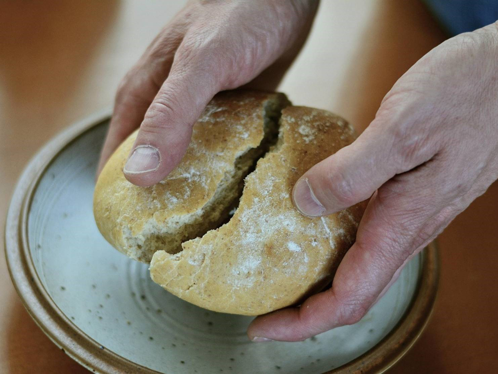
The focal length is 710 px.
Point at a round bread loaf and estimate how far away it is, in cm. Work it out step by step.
Location: (211, 196)
Edges: (117, 248), (352, 139)
Size in pixels = √((352 − 117)² + (248 − 139)²) = 259 px
Actual size ≈ 13.3 cm
Depth = focal length × actual size / size in pixels = 710 × 13.3 / 259 = 36.5 cm
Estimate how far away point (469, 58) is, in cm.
34.0
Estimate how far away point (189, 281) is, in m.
0.35
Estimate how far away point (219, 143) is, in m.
0.37
